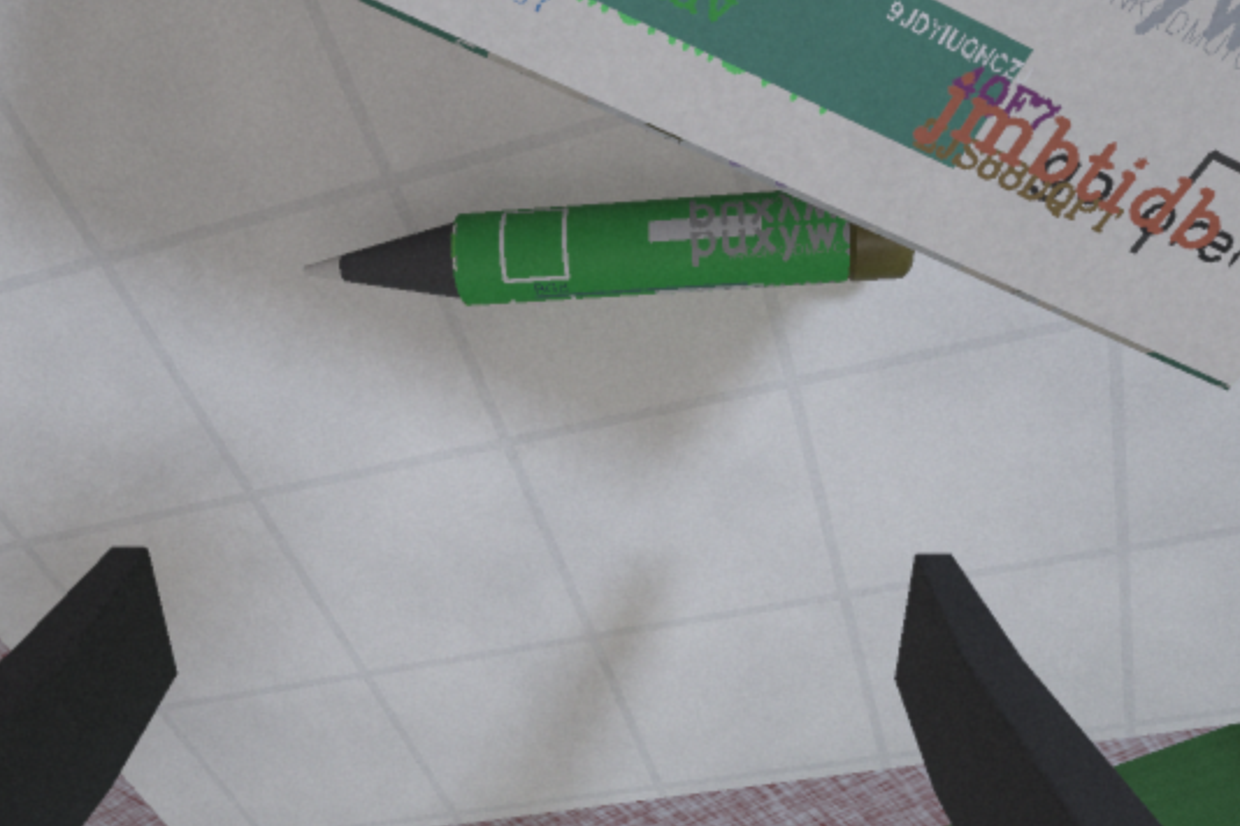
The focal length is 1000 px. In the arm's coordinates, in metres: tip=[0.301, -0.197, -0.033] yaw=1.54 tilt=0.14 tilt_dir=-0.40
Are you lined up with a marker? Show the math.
Marker: pixel (625, 251)
Going straight down, the gripper lands at: (581, 336)
Error right in the picture ≈ 0.008 m
Error up in the picture ≈ 0.023 m
Picture right, in the arm's axes = (cos(yaw), sin(yaw)) = (cos(1.54), sin(1.54)) = (0.031, 1.000)
Picture up, in the arm's axes = (-sin(yaw), cos(yaw)) = (-1.000, 0.031)
Move = error right * picture right + error up * picture up = 0.008 * (0.031, 1.000) + 0.023 * (-1.000, 0.031) = (-0.023, 0.009) m
Target = tip + move = (0.301, -0.197) + (-0.023, 0.009) = (0.278, -0.188) m
Length of the move = sqrt((-0.023)^2 + 0.009^2) = 0.025 m
Lined up (within 0.02 m)? 0.025 >= 0.02, so no
